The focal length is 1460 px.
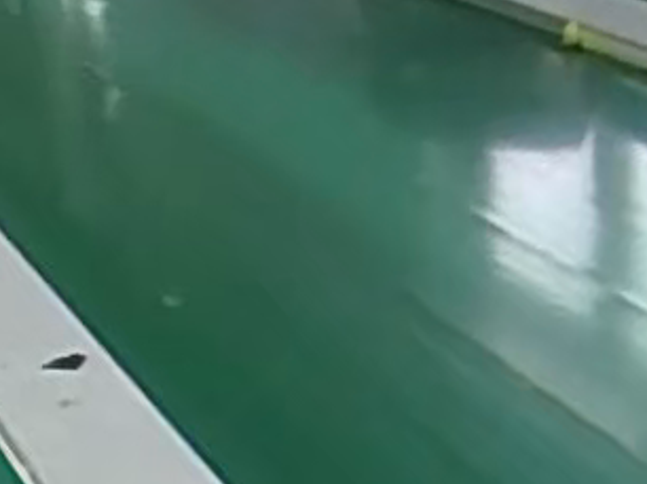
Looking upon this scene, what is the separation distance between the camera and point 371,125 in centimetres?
108.2

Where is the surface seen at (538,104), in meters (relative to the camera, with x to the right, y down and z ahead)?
(0.131, -0.085, 0.904)

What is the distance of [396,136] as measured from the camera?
3.506ft

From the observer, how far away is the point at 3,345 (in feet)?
1.46

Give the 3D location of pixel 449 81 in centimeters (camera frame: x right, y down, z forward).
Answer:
(8.2, -10.6, 96.2)

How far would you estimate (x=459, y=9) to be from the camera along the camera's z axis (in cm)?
87.0

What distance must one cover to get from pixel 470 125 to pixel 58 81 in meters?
0.35

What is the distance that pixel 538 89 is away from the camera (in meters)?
0.89

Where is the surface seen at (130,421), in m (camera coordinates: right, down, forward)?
(-0.053, 0.049, 0.400)

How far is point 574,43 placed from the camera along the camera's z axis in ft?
2.28

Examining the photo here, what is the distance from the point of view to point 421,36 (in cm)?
93.9

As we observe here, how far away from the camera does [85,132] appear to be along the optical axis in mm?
1207

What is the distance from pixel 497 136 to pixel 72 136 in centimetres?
40.5

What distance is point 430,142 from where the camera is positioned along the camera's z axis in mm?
1051
